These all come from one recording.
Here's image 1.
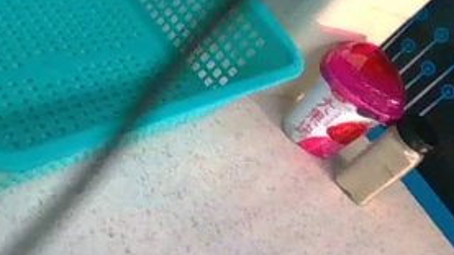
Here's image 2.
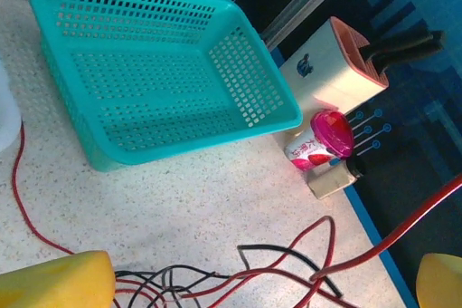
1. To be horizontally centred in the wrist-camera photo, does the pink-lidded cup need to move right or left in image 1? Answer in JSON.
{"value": "left"}
